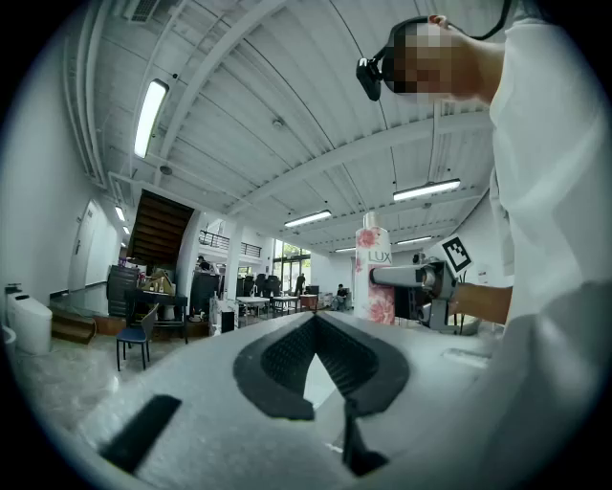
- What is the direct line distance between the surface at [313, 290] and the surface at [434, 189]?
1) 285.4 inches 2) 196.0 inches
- 2)
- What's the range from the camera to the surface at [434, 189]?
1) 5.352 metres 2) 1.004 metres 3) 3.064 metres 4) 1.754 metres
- 4)
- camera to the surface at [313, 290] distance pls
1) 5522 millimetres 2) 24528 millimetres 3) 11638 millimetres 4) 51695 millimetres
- 1)
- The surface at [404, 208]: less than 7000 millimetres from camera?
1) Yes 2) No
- 1)
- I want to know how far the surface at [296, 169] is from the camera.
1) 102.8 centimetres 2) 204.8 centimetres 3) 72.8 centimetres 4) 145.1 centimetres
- 2)
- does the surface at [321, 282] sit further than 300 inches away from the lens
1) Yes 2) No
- 2)
